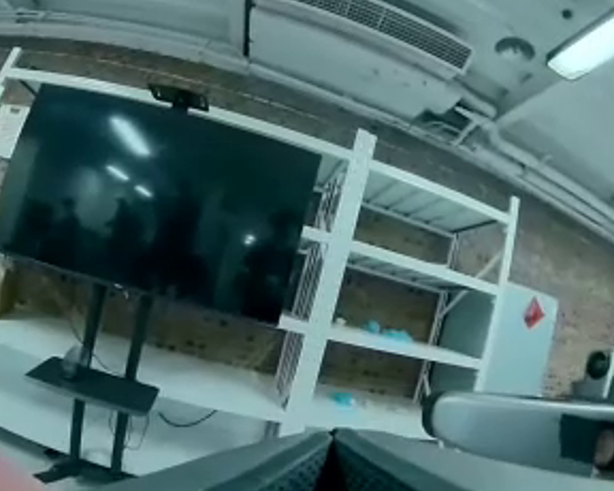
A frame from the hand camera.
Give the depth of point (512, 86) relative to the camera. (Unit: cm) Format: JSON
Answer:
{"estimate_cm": 195.7}
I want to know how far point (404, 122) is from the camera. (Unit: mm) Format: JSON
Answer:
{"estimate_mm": 2187}
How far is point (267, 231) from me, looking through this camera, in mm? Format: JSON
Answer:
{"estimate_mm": 1230}
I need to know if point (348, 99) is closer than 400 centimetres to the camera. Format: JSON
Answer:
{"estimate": true}
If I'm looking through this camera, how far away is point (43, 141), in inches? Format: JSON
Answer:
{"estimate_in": 43.0}
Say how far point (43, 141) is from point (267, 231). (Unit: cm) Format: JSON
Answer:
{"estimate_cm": 99.8}
